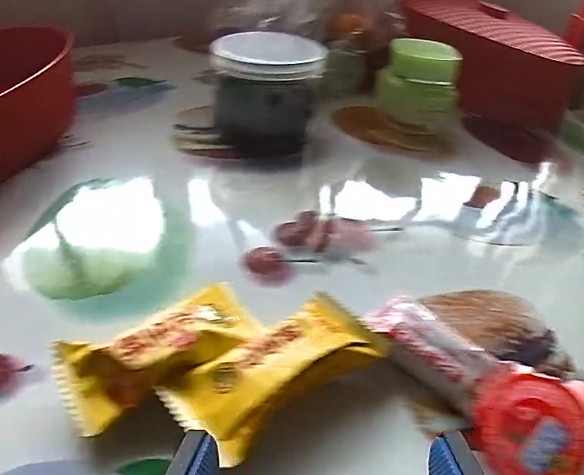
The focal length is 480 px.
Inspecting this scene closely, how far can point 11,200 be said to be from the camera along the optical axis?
0.244 meters

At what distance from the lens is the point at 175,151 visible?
0.291 meters

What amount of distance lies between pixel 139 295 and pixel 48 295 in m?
0.043

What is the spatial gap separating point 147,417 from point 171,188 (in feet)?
0.454

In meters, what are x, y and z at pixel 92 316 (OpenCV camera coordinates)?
(-0.085, 0.031, 0.190)

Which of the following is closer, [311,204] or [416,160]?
[311,204]

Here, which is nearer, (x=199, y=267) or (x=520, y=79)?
(x=199, y=267)

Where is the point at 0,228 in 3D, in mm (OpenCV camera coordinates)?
(-157, -11, 226)

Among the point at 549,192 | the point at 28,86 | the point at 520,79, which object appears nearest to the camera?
the point at 28,86

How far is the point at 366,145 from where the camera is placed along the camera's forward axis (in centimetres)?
32.1

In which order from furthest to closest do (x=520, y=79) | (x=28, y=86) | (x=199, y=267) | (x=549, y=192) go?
(x=520, y=79) → (x=549, y=192) → (x=28, y=86) → (x=199, y=267)

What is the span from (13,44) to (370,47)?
0.305 metres

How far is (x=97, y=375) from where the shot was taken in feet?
0.504

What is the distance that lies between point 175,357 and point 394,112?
0.831ft

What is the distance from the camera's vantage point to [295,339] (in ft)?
0.549

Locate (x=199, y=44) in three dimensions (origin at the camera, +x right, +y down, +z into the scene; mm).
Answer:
(-94, -198, 452)

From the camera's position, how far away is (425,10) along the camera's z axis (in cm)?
38.6

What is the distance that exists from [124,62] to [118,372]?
0.342 metres

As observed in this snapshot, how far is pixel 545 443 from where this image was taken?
0.135 m

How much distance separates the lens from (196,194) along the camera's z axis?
10.16 inches

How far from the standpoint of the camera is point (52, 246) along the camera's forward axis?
218mm

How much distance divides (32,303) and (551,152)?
0.396 meters

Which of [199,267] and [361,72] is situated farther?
[361,72]
